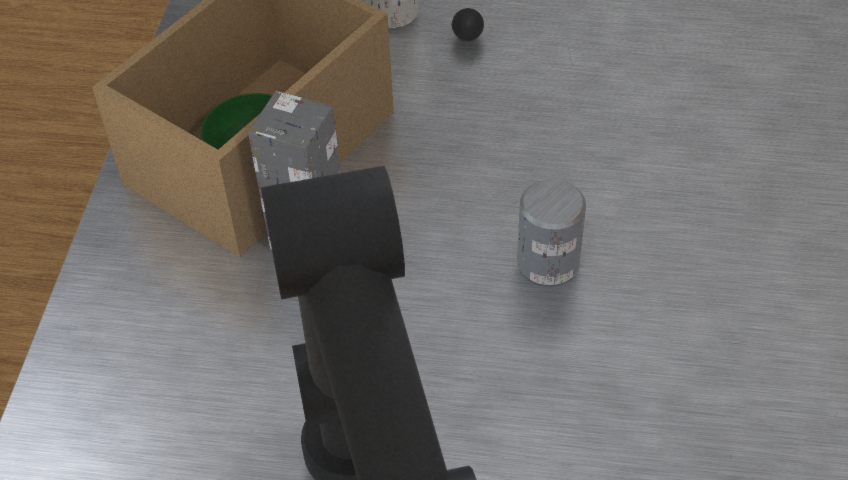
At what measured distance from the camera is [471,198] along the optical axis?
5.134ft

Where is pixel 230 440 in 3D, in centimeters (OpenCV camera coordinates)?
(-20.8, 21.5, 135.6)

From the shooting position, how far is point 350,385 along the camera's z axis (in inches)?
33.65

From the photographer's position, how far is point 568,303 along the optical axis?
1459 millimetres

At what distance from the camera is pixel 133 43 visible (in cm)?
271.1

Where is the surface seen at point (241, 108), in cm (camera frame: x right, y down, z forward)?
(-23.4, -16.9, 162.1)

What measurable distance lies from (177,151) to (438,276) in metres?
0.334

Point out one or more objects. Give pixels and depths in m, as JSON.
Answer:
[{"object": "ball", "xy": [467, 24], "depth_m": 1.714}]

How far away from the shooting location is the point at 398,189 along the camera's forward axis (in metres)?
1.577

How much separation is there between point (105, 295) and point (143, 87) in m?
0.254

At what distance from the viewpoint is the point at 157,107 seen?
5.118 feet

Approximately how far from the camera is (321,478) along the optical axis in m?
1.302

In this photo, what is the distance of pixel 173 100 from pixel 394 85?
299 millimetres

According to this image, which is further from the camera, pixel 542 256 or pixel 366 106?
pixel 366 106

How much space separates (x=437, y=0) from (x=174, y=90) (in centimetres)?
43.2

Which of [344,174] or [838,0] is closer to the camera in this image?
[344,174]

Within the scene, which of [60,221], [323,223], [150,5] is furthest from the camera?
[150,5]

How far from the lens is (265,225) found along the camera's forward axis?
5.015ft
